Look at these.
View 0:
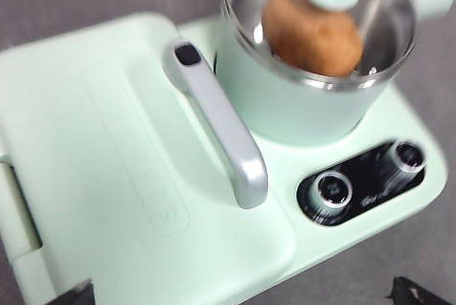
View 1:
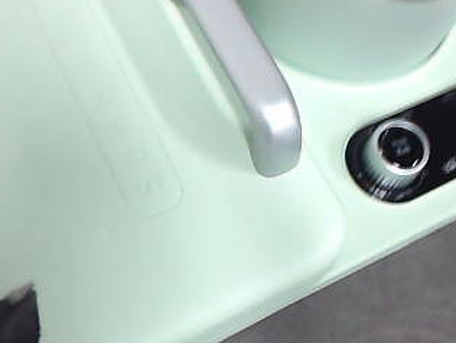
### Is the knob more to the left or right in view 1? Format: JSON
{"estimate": "right"}

